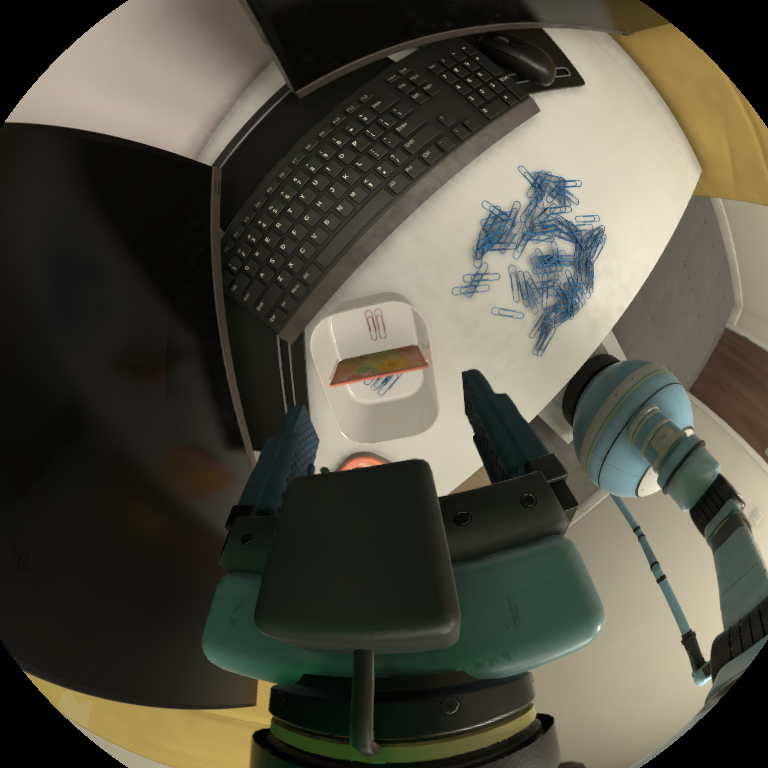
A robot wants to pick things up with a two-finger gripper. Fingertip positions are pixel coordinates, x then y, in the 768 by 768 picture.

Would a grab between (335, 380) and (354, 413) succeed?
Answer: No

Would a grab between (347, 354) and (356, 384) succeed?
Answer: Yes

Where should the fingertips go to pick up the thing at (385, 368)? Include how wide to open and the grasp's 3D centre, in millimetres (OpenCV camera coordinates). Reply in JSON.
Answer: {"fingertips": [[373, 342], [376, 385]], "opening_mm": 51, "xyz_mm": [-10, -21, 301]}

